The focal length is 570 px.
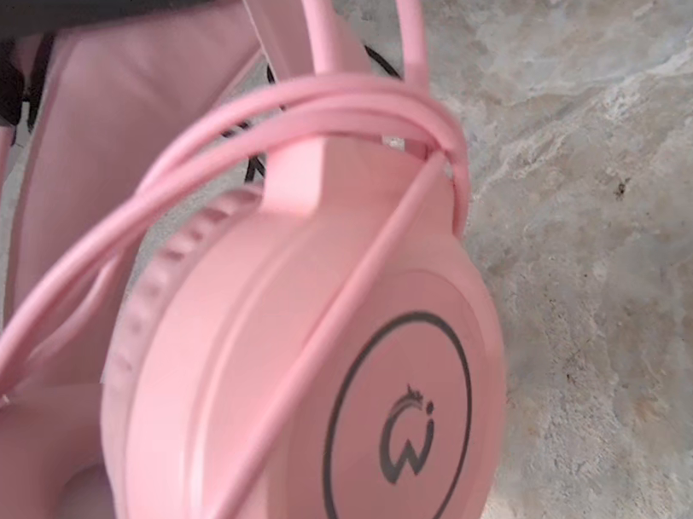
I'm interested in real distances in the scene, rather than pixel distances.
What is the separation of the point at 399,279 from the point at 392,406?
24 millimetres

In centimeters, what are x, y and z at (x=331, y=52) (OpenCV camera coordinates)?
(-0.2, -3.9, 12.7)

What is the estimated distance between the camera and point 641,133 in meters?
0.272

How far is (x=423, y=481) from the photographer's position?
0.410ft

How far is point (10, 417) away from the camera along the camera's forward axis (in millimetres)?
156

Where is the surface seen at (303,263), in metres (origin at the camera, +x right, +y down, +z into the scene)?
(-0.007, 0.001, 0.108)

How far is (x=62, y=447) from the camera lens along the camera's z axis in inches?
6.00

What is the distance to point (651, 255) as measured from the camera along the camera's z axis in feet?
0.806

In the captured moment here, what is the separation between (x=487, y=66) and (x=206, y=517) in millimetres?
311

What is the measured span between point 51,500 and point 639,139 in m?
0.270

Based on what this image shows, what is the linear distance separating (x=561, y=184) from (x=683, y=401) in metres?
0.120

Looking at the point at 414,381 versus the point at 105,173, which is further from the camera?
the point at 105,173

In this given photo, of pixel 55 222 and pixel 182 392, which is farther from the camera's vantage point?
pixel 55 222

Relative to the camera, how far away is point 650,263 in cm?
24.5

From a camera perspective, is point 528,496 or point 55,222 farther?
point 528,496

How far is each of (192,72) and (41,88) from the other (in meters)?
0.047

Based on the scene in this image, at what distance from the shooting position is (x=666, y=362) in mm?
224

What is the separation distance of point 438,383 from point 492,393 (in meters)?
0.025

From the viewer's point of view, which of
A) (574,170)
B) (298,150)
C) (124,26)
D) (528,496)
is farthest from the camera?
(574,170)

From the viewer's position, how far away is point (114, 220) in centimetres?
12.7

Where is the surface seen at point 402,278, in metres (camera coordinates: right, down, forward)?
(0.012, 0.004, 0.117)

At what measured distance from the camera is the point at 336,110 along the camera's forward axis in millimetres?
120

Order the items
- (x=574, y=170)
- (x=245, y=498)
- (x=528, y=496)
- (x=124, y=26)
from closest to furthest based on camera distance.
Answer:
1. (x=245, y=498)
2. (x=124, y=26)
3. (x=528, y=496)
4. (x=574, y=170)
